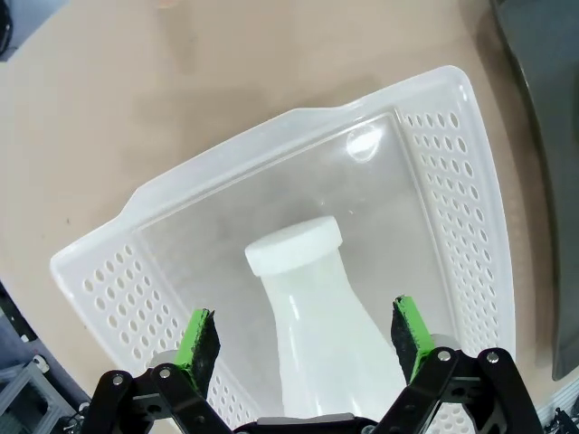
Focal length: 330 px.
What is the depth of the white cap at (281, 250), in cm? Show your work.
True size ~ 4.9 cm
Edges: (249, 262), (339, 230)
Size in the image = sqrt((339 - 249)**2 + (262 - 230)**2) = 96 px
Distance from the camera = focal length * true size / size in the image = 330 * 4.9 / 96 = 16.8 cm
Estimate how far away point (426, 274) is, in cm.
21.7
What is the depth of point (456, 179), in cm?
14.8
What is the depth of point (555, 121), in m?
0.18
